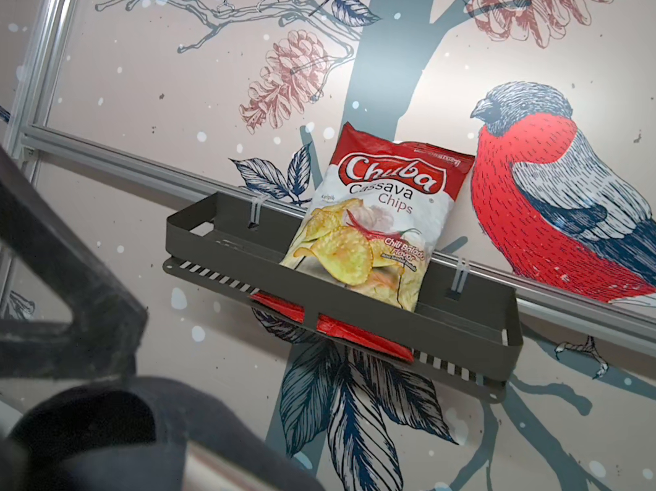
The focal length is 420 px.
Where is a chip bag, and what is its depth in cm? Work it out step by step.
Pixel: (381, 204)
Endpoints: (319, 187), (439, 236)
Size in pixels = sqrt((439 - 319)^2 + (236 - 187)^2) = 130 px
Real size: about 16.0 cm
Depth = focal length * real size / size in pixels = 420 * 16.0 / 130 = 51.7 cm
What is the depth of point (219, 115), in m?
0.67
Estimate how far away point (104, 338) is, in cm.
9.1
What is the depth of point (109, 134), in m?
0.72
